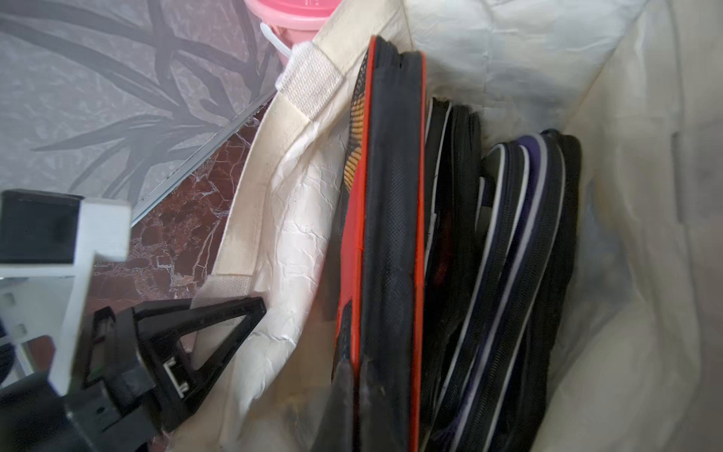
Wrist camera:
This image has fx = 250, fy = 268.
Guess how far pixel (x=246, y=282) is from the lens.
20.4 centimetres
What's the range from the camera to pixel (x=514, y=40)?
15.6 centimetres
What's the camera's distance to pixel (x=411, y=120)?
11.4 centimetres
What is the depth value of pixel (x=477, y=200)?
19.6 centimetres
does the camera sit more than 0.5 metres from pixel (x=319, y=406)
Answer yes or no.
no
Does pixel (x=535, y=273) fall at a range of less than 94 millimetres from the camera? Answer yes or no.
no
